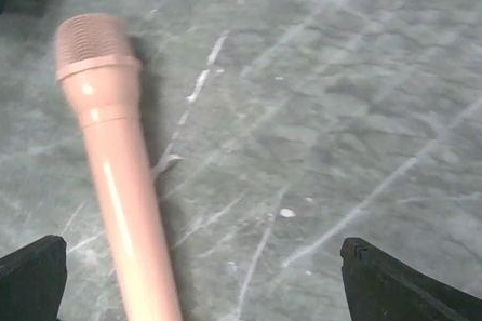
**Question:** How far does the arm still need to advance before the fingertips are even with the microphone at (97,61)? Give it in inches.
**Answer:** 5.4 inches

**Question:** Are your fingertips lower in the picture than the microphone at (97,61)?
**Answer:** yes

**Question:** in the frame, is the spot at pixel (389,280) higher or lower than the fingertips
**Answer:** lower

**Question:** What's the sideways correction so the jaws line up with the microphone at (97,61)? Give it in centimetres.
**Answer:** 6.1 centimetres left

